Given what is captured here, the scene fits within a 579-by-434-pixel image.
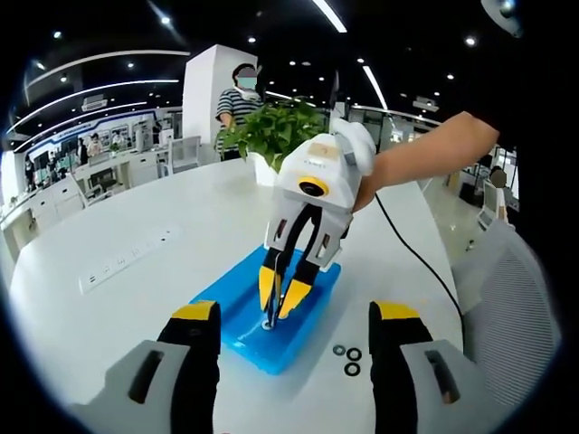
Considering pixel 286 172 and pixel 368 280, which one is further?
pixel 368 280

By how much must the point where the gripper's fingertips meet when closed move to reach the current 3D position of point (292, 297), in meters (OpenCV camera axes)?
(-0.004, 0.022, 0.065)

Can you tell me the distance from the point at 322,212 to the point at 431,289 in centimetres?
26.8

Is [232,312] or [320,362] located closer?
[320,362]

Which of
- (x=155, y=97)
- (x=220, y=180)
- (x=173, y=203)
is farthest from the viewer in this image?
(x=155, y=97)

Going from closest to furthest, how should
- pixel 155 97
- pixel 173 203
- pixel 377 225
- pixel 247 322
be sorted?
pixel 247 322, pixel 377 225, pixel 173 203, pixel 155 97

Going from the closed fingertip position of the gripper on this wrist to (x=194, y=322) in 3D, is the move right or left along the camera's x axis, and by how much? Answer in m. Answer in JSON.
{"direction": "left", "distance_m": 0.049}

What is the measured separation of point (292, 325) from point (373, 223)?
0.369m

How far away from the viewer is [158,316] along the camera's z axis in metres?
0.192

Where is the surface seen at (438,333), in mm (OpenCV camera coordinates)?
(213, 170, 179)

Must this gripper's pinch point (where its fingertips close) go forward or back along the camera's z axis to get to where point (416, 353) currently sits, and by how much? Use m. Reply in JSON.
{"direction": "back", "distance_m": 0.067}

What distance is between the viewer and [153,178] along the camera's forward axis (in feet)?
6.457

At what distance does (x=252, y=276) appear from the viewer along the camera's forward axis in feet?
0.882

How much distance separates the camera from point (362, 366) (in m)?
0.160

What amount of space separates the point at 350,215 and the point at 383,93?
5.841 m

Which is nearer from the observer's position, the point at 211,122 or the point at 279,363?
the point at 279,363

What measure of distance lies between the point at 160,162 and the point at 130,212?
2116mm

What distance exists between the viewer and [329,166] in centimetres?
14.3

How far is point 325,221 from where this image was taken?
197mm

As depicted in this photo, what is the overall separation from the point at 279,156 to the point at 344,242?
1.176 feet

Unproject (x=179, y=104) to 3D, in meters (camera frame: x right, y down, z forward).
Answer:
(-3.300, -3.298, 4.110)

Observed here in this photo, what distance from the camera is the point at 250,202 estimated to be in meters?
0.568

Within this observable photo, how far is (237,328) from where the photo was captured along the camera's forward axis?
0.202 m

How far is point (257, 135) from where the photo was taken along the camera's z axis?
1.898 ft

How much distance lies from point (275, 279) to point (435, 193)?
198.02 inches

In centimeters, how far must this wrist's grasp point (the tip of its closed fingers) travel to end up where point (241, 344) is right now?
8.4

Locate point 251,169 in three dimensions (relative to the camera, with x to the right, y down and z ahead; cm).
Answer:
(-21.6, -25.3, 96.7)
